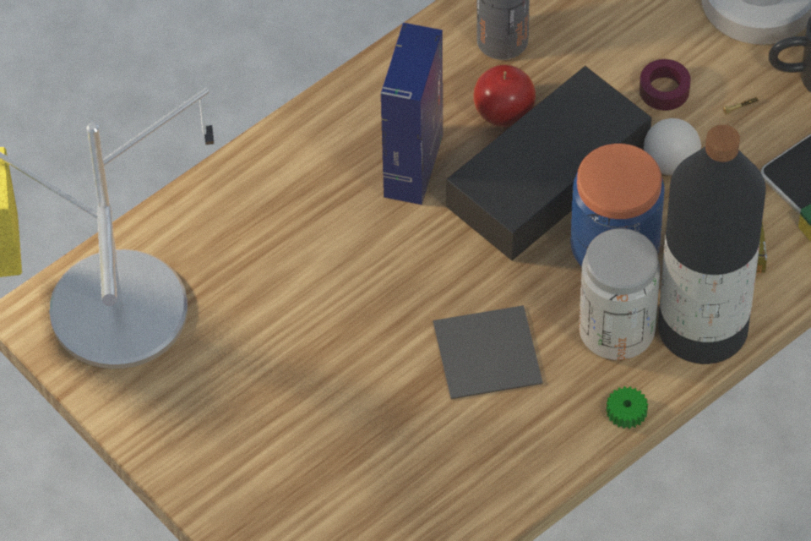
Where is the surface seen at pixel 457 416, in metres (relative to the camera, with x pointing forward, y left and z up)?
(3.403, -0.050, -0.139)

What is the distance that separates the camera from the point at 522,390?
3.42 meters

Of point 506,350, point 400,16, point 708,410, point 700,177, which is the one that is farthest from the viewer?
point 400,16

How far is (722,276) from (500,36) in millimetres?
430

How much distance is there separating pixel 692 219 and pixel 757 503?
1.03 m

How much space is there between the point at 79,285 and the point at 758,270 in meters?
0.66

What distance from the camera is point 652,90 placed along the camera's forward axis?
3.59 metres

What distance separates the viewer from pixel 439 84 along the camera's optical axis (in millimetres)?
3496

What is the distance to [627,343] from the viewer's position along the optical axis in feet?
11.18

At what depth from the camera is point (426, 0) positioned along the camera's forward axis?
4629 mm

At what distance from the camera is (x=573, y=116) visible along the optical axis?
3.54 metres

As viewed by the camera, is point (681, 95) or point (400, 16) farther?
point (400, 16)

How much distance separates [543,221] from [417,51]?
0.22 m

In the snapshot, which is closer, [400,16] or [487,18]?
[487,18]

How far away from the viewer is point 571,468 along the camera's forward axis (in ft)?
11.05

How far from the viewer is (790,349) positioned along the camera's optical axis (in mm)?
4324

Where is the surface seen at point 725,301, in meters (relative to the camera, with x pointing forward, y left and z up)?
(3.344, -0.300, -0.029)
